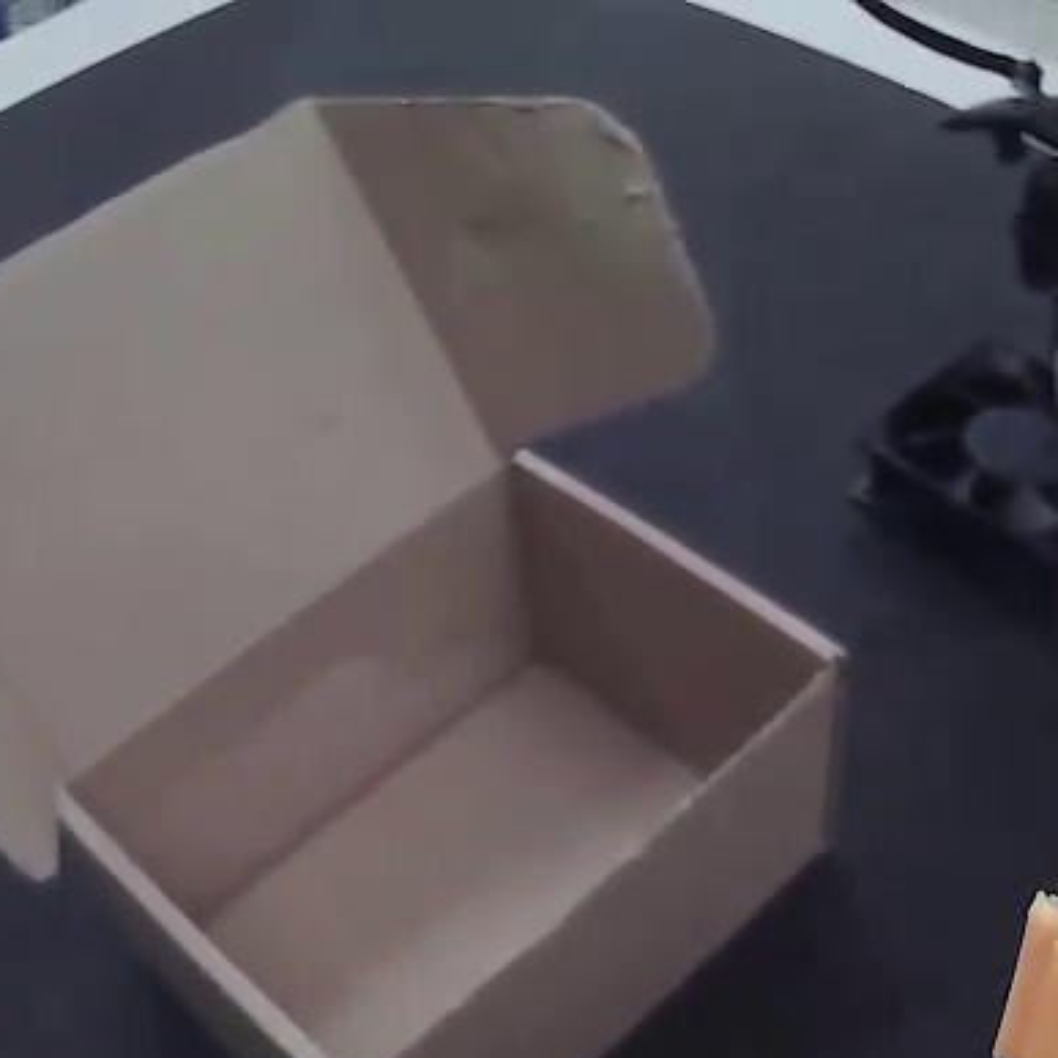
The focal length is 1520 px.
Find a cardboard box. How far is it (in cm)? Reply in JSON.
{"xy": [425, 753], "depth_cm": 49.4}
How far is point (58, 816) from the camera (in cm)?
38.6
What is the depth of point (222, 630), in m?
0.41
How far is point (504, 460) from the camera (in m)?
0.45
